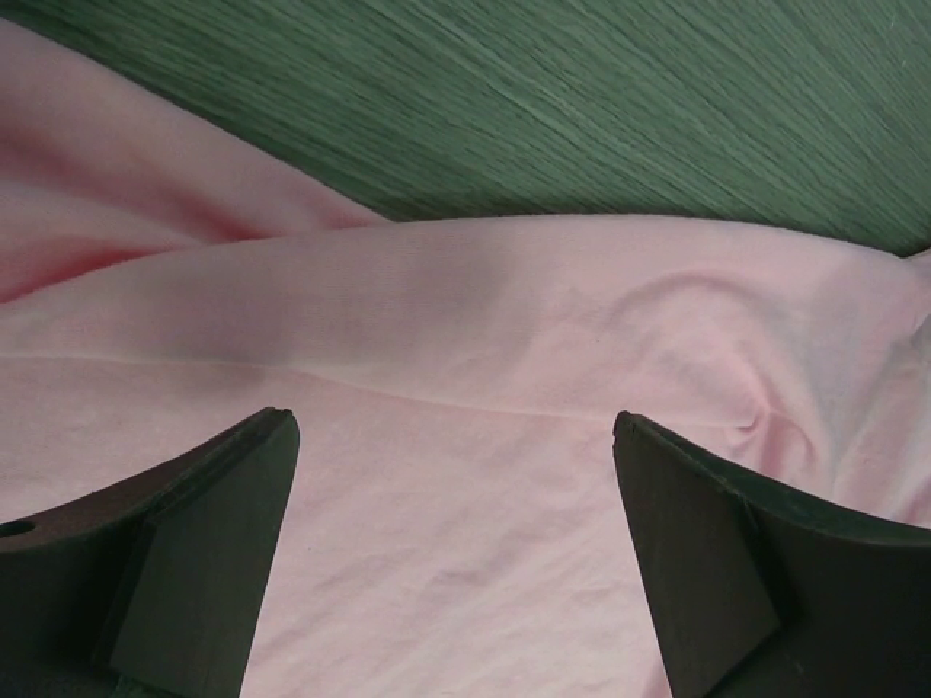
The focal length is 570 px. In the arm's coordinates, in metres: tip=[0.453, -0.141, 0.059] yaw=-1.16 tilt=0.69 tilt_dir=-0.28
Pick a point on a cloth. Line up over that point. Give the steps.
Cloth: at (189, 287)
Going straight down, the gripper lands at: (396, 369)
Offset right in the picture ~ -0.056 m
Offset up in the picture ~ 0.033 m
Picture right, in the arm's axes = (cos(yaw), sin(yaw)) = (cos(-1.16), sin(-1.16)) = (0.399, -0.917)
Picture up, in the arm's axes = (-sin(yaw), cos(yaw)) = (0.917, 0.399)
Move = offset right * picture right + offset up * picture up = -0.056 * (0.399, -0.917) + 0.033 * (0.917, 0.399) = (0.008, 0.065) m
Goal = tip + move = (0.453, -0.141) + (0.008, 0.065) = (0.461, -0.076) m
Length of the move = sqrt(0.008**2 + 0.065**2) = 0.065 m
Lined up to begin with (within 0.02 m)? 0.065 >= 0.02, so no
